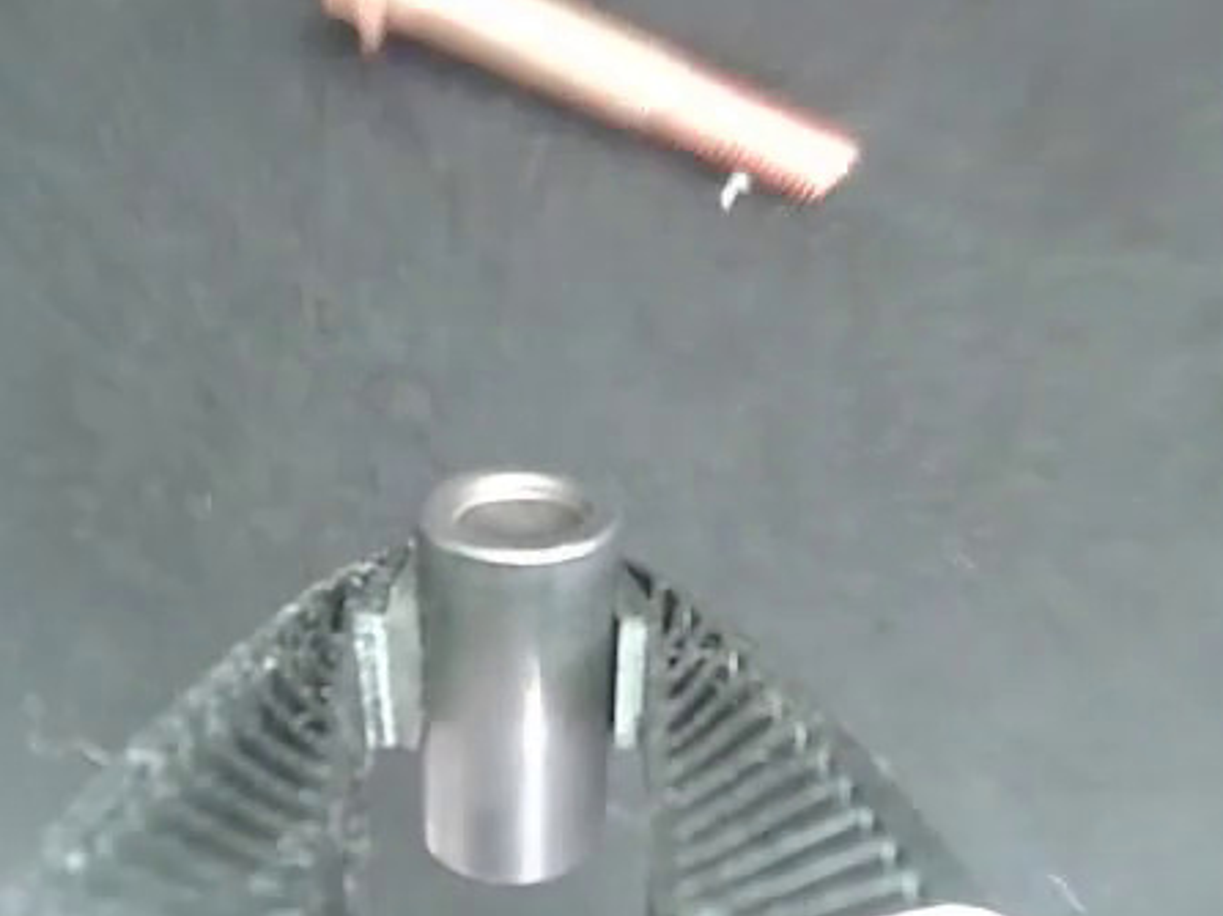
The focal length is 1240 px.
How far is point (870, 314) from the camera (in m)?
0.198
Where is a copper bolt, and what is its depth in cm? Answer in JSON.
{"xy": [577, 31], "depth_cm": 17.6}
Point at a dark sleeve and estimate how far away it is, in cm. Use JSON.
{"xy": [514, 692], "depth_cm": 12.1}
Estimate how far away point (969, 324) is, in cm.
19.8
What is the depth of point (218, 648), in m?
0.223
